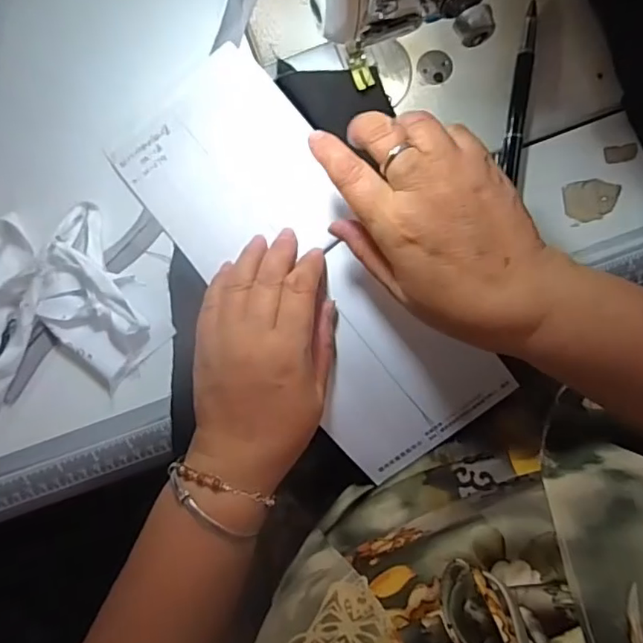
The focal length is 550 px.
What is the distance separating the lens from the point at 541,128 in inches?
14.61

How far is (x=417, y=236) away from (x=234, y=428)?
15.0 centimetres

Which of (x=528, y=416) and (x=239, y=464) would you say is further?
(x=528, y=416)

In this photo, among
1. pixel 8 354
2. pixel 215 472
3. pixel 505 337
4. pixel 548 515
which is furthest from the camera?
pixel 8 354

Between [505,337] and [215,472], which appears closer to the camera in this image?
[505,337]

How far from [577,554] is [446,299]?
0.126 metres

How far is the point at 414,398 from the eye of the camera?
0.372 meters

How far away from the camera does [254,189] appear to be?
0.375 m

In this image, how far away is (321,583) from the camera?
268mm

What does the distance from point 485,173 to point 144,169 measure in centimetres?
23.7

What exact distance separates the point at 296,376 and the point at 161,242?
0.481ft

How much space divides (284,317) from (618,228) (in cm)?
22.7

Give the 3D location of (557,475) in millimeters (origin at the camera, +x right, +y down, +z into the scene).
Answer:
(118, 77, 275)

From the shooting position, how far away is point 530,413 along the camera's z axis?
39.7 centimetres

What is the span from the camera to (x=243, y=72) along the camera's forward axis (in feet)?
1.276

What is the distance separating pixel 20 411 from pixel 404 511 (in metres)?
0.267

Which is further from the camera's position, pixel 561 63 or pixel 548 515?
pixel 561 63

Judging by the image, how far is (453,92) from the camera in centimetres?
37.9

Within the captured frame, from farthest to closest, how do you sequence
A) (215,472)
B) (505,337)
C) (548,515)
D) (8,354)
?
(8,354), (215,472), (505,337), (548,515)

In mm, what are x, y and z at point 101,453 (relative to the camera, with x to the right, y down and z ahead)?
(-150, 90, 376)

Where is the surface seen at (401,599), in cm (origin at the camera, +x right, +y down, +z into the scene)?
(3.6, 12.3, 24.5)

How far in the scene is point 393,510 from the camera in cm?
33.3

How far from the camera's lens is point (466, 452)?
0.376 metres
